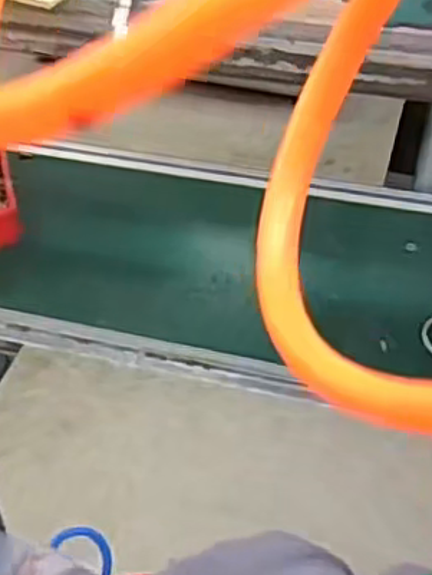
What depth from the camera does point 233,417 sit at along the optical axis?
85.1 cm

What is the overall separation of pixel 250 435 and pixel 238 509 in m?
0.072

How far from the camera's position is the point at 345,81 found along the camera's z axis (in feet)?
0.567

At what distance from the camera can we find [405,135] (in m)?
1.225

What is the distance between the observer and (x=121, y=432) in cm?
85.0

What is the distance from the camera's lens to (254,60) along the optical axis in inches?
25.60

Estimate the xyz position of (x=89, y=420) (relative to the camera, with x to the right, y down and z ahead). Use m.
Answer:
(-0.127, 0.133, 0.854)

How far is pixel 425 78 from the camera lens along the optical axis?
0.619 metres

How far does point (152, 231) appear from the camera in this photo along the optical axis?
1.237 meters

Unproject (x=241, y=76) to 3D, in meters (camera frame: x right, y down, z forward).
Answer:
(0.021, -0.170, 0.661)

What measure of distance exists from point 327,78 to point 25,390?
2.480ft

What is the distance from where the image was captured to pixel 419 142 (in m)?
1.234

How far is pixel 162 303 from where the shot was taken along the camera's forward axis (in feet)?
4.128

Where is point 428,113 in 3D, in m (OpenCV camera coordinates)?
(0.323, -0.265, 1.247)

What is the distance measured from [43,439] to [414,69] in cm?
50.2
